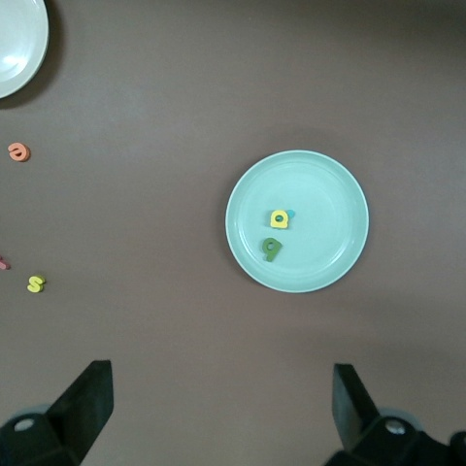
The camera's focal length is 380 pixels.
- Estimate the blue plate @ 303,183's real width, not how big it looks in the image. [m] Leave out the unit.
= 0.20
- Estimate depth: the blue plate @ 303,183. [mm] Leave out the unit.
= 533
